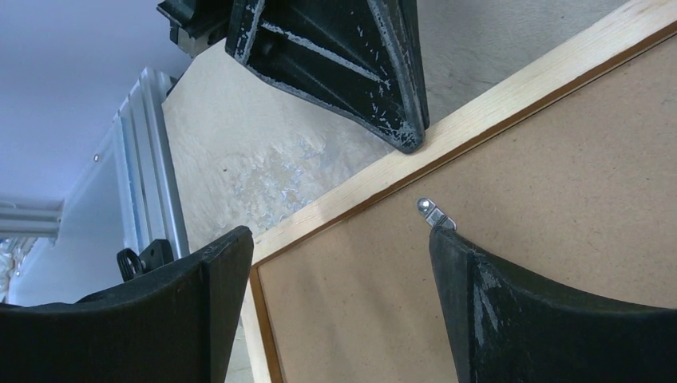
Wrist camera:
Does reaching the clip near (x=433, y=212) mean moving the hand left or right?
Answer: right
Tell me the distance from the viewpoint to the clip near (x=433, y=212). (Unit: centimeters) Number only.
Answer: 15.5
